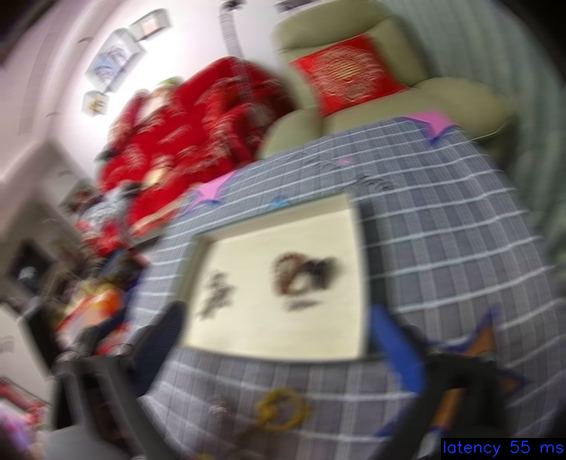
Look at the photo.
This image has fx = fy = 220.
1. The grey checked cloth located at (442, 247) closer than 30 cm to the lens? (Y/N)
Y.
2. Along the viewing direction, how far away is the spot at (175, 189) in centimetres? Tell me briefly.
Estimated at 122.2 cm.
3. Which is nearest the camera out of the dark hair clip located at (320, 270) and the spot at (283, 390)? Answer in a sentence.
That's the spot at (283, 390).
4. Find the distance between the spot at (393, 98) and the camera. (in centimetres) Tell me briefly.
65.3 cm or so.
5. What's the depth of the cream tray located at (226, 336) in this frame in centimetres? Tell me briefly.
Roughly 26.6 cm.
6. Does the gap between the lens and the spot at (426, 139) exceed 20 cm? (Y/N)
Y.
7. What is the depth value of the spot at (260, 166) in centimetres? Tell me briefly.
Roughly 53.1 cm.
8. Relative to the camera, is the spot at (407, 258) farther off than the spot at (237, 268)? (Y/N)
N.
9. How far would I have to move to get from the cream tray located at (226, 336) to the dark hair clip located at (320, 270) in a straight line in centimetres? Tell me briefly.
Approximately 15.2 cm.
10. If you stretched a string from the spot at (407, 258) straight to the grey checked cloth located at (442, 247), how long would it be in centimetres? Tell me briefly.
Looks like 4.7 cm.
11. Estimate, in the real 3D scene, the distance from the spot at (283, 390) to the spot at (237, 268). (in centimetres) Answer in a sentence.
They're about 19.7 cm apart.
